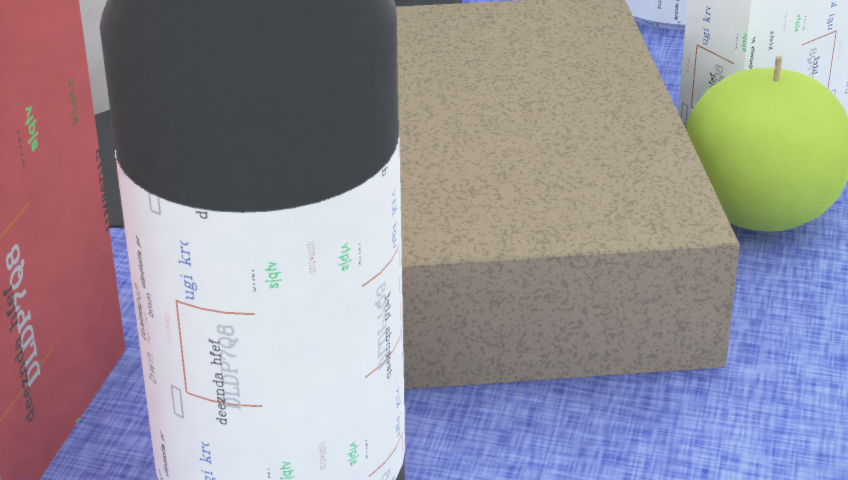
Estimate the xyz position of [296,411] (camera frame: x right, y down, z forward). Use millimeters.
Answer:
(-35, 47, 454)

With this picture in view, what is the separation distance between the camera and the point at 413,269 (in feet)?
1.852

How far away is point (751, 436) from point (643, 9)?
31.3 centimetres

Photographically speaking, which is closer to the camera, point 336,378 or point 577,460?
point 336,378

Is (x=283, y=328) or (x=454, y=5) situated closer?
(x=283, y=328)

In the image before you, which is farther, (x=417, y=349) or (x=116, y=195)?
(x=116, y=195)

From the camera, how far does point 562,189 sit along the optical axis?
0.602 meters

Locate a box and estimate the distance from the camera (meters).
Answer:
(551, 201), 0.596 meters

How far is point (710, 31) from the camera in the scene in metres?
0.701

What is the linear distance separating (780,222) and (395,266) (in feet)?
0.815

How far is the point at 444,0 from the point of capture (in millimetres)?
860

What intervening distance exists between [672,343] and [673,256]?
0.124 feet

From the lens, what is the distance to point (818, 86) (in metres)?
0.659

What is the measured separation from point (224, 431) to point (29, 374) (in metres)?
0.109

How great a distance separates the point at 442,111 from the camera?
0.651 metres

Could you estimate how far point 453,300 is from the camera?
1.882 feet

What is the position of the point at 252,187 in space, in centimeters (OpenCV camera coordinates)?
(-4.2, -1.3, 41.3)

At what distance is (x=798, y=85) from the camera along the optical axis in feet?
2.146
